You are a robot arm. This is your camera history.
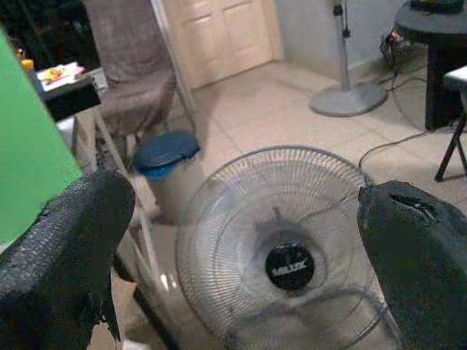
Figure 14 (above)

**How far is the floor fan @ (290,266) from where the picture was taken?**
roughly 663 mm

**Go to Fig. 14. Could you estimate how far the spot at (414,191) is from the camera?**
roughly 87 mm

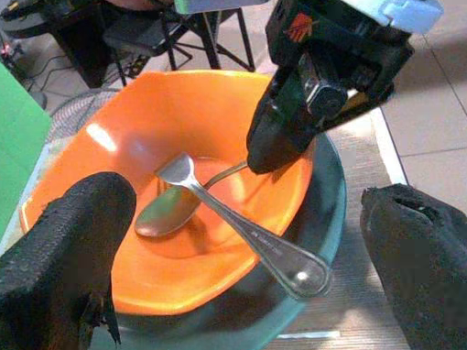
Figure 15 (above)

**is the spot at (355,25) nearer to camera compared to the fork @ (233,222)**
yes

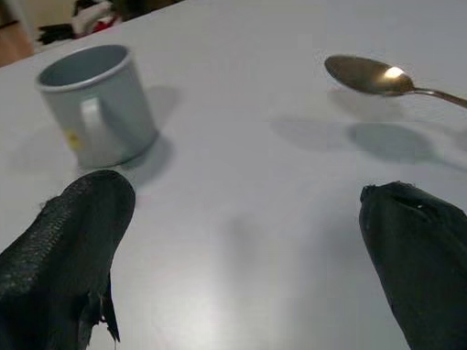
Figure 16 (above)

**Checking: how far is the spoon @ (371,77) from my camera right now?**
roughly 261 mm

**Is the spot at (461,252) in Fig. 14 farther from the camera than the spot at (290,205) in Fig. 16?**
no

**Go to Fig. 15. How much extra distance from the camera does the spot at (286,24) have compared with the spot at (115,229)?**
roughly 62 mm

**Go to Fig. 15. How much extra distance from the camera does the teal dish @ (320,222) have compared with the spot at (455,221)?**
roughly 155 mm

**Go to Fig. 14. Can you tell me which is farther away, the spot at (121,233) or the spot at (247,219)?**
the spot at (247,219)

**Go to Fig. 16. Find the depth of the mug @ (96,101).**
roughly 267 mm

